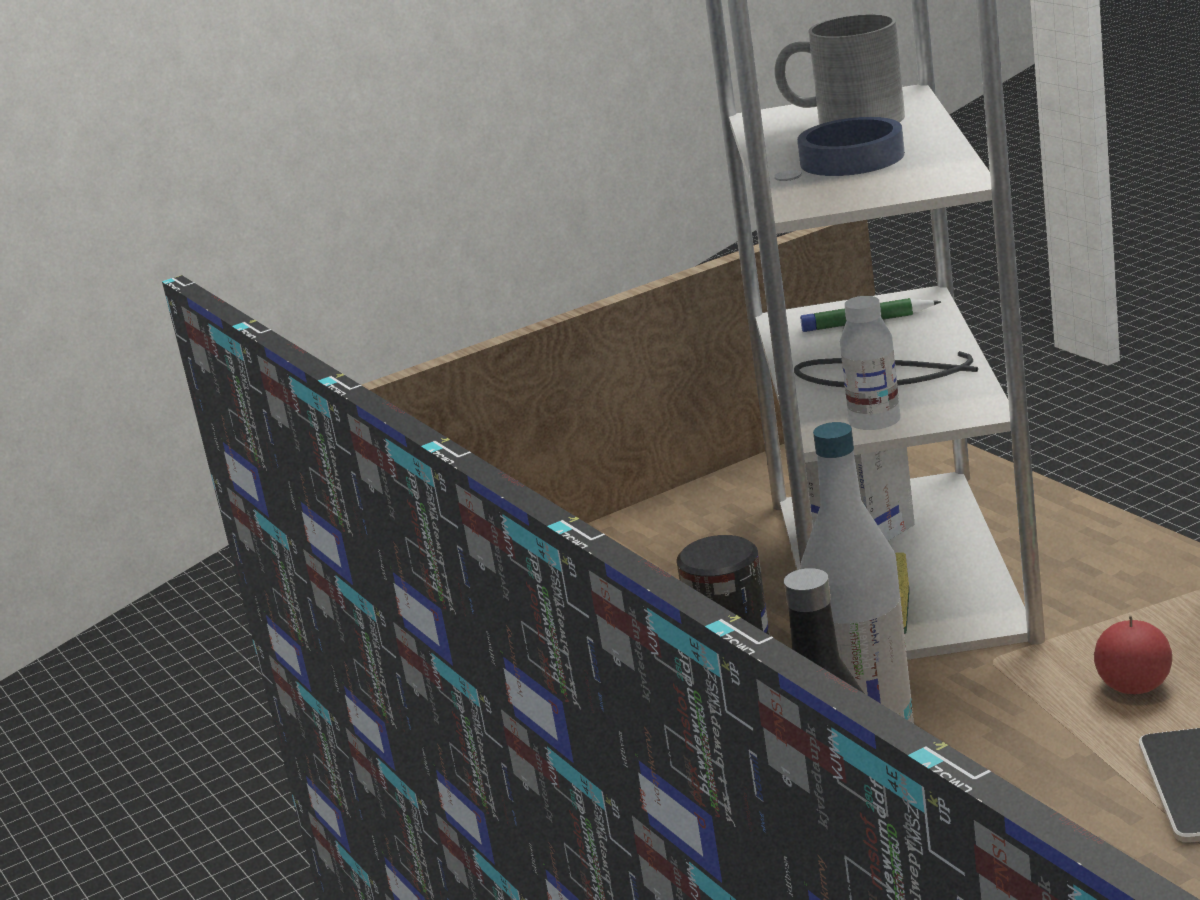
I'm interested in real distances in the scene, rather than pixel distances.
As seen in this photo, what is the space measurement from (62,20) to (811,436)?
7.369ft

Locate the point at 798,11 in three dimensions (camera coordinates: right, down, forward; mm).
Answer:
(506, -1118, 5353)

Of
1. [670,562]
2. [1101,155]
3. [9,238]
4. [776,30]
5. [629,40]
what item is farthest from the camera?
[776,30]

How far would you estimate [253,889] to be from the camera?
3.027m

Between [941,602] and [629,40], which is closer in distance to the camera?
[941,602]

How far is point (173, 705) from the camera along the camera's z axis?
355.8cm

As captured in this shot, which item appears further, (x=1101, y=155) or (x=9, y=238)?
(x=1101, y=155)

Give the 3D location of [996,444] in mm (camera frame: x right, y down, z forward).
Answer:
(753, -10, 3989)

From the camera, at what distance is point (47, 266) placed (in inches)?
145.10

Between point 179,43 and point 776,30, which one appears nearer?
point 179,43

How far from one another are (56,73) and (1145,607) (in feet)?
7.844

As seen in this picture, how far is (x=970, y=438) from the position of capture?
403.1 centimetres

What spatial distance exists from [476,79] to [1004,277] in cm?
286.9

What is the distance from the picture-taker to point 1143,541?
6.616 feet

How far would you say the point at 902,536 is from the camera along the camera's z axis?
208.1cm

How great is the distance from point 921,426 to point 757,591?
21.4 cm

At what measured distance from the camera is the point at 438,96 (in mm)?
4383

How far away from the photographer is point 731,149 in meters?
2.038

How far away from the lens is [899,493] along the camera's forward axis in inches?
81.57

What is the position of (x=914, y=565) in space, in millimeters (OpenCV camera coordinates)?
(303, 111, 2023)

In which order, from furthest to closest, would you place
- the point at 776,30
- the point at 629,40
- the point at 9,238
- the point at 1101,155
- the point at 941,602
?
the point at 776,30 > the point at 629,40 > the point at 1101,155 > the point at 9,238 > the point at 941,602

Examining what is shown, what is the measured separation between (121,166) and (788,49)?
212.5 cm

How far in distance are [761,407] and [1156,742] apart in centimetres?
60.7
